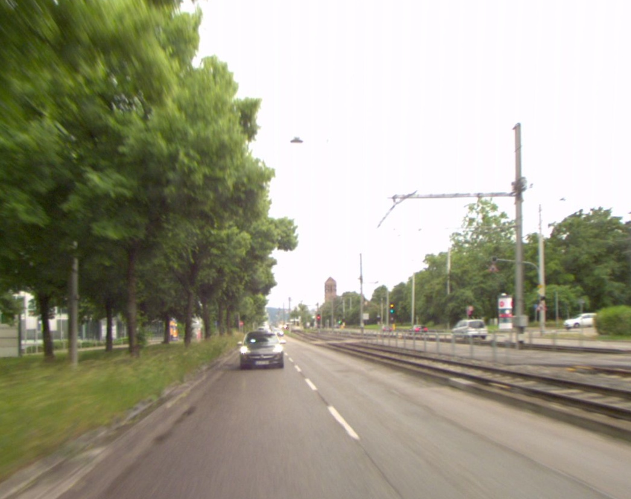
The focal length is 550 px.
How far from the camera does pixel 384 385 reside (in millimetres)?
14250

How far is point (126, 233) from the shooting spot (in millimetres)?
13523

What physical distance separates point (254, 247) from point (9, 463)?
62.6ft

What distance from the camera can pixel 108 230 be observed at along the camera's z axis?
42.7 ft

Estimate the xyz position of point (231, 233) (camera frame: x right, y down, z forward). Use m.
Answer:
(-3.57, -0.59, 22.75)

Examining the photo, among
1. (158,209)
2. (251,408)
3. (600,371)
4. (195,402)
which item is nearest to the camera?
(251,408)

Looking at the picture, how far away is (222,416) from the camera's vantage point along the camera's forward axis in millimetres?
10007

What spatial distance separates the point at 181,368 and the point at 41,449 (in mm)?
10383

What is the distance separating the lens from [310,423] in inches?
360

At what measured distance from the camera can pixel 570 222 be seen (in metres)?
76.0

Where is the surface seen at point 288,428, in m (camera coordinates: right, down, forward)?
(-0.48, 2.92, 8.65)

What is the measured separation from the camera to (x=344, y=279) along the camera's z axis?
75572mm

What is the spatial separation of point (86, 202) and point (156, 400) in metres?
5.55

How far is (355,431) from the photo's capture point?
8261 millimetres

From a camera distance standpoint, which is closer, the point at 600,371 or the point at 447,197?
the point at 600,371

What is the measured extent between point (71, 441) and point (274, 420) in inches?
151

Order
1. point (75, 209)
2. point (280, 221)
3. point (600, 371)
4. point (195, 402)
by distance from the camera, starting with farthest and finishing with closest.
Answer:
point (280, 221), point (600, 371), point (75, 209), point (195, 402)

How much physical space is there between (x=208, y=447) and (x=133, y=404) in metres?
2.50

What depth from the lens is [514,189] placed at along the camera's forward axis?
27797 millimetres

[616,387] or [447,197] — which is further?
[447,197]

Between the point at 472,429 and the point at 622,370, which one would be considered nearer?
the point at 472,429

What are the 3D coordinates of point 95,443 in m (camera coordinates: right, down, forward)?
(-2.98, 2.59, 6.84)

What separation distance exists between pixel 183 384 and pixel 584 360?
1340 cm
